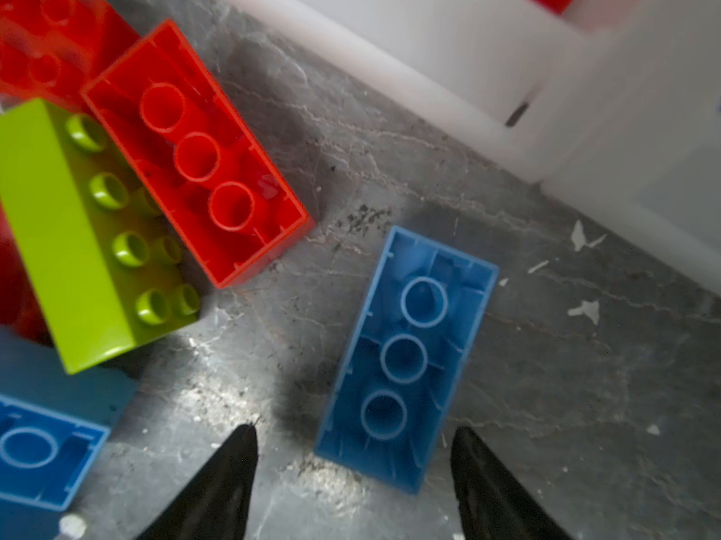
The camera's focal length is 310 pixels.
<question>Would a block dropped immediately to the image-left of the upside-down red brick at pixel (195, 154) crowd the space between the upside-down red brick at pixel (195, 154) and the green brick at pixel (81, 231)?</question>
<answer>yes</answer>
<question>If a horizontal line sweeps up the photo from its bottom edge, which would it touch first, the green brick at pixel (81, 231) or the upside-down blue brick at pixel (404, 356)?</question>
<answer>the upside-down blue brick</answer>
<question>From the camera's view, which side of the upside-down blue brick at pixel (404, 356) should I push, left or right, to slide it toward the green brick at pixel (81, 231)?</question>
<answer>right</answer>
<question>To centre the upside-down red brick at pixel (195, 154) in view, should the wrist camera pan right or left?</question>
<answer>left</answer>
